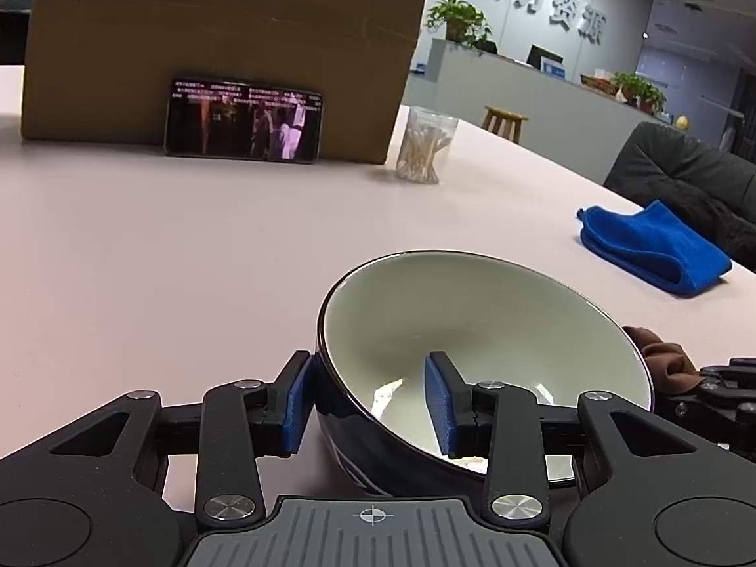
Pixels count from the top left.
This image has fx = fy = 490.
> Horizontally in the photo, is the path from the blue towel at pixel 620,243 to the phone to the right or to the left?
Left.
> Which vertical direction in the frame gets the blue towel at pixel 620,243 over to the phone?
Up.
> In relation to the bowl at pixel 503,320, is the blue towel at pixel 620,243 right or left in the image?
Right.
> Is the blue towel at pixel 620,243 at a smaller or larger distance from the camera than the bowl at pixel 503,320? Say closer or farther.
Farther.
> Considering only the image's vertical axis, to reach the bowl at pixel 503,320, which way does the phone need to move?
Down.
